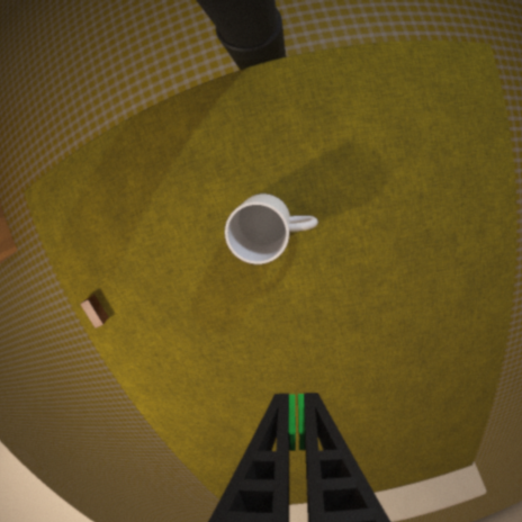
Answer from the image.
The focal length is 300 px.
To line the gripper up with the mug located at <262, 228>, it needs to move 4 centimetres to the left.
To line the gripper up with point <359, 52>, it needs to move 9 centimetres to the right.
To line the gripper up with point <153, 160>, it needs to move 21 centimetres to the left.
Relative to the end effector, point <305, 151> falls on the right.
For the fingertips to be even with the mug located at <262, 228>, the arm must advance 34 centimetres.
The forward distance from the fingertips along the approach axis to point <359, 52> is 34 centimetres.
